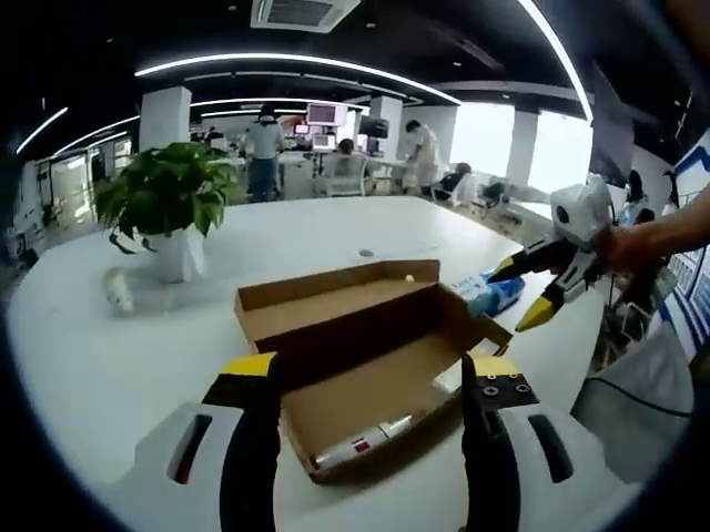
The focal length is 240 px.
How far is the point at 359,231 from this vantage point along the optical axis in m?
0.768

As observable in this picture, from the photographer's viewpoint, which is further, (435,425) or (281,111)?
(281,111)

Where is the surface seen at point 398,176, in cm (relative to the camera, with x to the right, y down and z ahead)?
(60.8, -145.9, 405.6)

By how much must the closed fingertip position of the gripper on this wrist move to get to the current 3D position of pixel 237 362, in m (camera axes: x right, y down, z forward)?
(-0.056, -0.002, -0.035)

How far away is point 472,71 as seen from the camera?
325.7 centimetres

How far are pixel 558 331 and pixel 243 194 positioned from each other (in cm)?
81.9

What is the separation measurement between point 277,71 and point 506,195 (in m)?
5.475

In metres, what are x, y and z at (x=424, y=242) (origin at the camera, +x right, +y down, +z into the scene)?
(0.191, -0.050, 0.743)

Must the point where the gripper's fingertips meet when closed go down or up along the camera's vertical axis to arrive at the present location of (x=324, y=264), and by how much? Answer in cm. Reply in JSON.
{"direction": "up", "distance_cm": 3.5}

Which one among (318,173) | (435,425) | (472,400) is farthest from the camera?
(318,173)

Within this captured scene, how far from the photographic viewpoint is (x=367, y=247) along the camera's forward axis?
2.164 ft

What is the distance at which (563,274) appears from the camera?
0.650 ft

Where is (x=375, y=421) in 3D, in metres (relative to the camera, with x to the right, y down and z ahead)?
(0.012, 0.197, 0.233)

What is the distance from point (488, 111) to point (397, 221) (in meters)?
5.481

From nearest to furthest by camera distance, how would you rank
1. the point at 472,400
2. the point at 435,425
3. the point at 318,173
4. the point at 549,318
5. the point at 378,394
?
the point at 472,400
the point at 549,318
the point at 435,425
the point at 378,394
the point at 318,173

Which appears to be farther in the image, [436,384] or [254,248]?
[254,248]

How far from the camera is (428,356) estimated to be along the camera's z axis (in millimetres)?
335

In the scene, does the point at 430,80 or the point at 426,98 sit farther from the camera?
the point at 426,98

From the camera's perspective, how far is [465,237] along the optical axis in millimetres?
837

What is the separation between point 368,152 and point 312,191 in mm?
1326

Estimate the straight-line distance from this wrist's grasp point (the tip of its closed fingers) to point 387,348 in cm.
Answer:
24.1

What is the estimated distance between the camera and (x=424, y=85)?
165.49 inches

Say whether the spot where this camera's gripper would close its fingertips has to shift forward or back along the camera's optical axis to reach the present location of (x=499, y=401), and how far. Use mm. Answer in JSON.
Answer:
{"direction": "back", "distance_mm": 61}

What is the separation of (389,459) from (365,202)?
1.054 m

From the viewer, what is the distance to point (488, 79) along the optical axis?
307.0cm

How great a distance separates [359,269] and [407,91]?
21.220 ft

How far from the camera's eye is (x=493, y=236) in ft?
2.952
